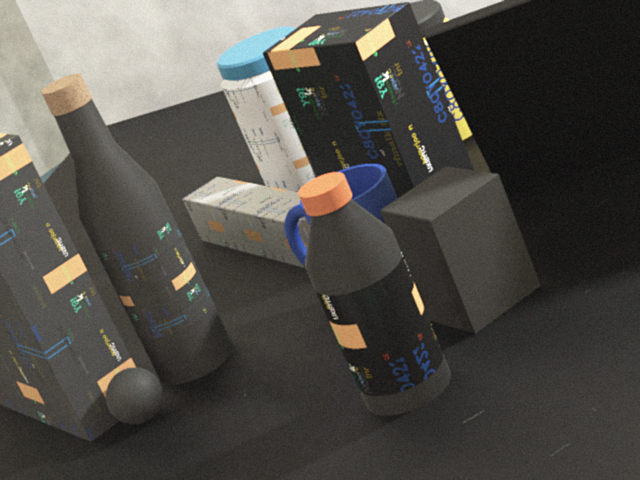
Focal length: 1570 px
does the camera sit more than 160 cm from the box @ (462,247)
no
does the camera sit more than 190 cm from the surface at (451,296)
no
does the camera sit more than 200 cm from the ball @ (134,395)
no
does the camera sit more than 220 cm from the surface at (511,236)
no
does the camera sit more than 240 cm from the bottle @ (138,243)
no
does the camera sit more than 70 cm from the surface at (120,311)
yes
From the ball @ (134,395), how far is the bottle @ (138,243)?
approx. 11 cm
